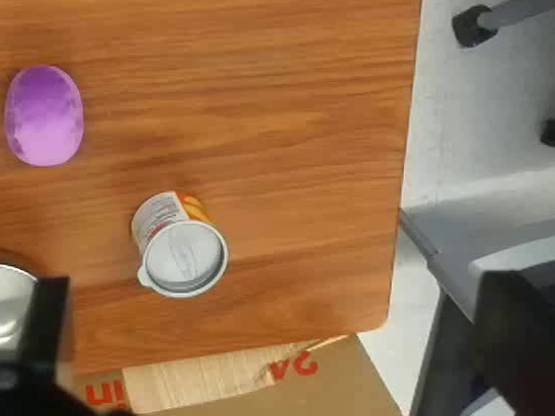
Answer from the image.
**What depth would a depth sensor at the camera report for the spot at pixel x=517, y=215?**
roughly 1.670 m

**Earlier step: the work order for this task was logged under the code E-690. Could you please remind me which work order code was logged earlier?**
Work order E-690

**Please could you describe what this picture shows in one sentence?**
A wooden tabletop seen from above holds a rounded purple object, a small snack can with a pale lid and part of a shiny metallic item, with cardboard below the table's edge and dark gripper parts at the bottom corners.

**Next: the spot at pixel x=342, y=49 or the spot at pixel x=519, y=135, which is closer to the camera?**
the spot at pixel x=342, y=49

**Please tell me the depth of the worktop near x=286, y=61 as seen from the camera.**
roughly 0.572 m

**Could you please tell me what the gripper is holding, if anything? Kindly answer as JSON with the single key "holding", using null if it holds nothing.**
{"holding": null}

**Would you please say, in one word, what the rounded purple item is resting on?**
Table

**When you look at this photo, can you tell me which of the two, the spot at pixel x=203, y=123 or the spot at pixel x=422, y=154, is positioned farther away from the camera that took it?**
the spot at pixel x=422, y=154

